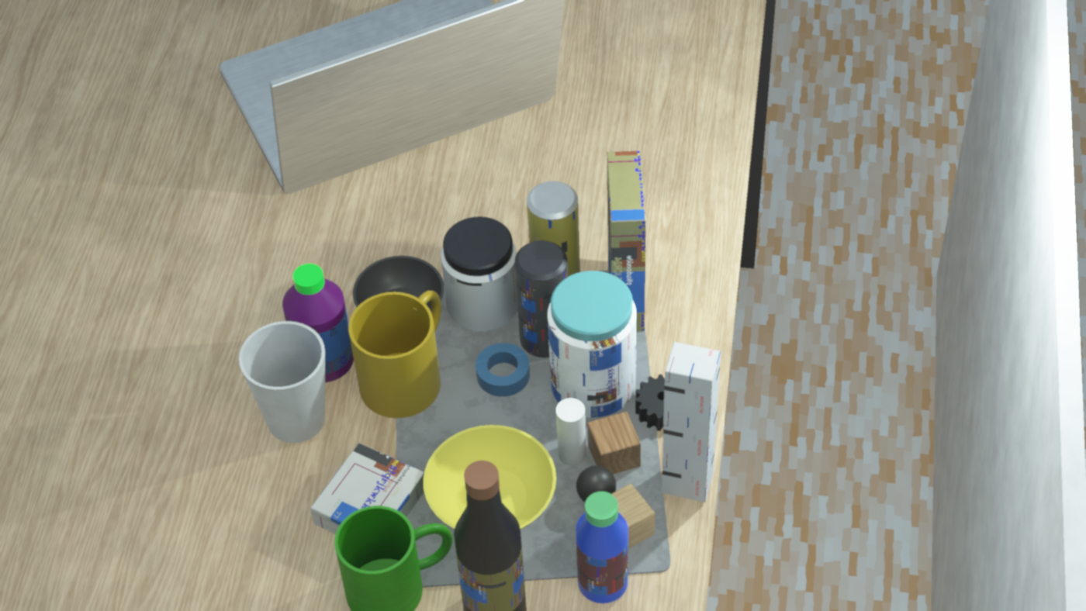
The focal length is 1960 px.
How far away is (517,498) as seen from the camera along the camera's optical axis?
1.937m

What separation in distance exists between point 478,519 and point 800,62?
186.4 cm

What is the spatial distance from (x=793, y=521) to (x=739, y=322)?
36.9 cm

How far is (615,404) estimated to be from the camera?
6.512 ft

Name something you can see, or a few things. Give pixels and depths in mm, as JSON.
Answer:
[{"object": "bottle", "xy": [321, 315], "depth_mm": 1966}]

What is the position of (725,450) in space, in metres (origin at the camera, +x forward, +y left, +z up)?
(2.896, -0.270, -0.215)

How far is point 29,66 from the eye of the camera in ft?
7.725

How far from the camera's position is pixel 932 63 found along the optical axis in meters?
3.390

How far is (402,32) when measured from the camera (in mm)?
2352

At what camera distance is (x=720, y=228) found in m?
2.158

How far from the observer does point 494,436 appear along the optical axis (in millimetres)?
1956

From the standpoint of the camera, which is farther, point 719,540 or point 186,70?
point 719,540

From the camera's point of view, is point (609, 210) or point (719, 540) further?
point (719, 540)

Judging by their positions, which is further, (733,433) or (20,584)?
(733,433)

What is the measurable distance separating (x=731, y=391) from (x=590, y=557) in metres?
1.189

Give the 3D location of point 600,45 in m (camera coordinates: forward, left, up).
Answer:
(2.345, -0.068, 0.311)

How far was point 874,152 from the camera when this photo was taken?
3263 millimetres

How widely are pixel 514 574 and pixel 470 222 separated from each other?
42.0 centimetres
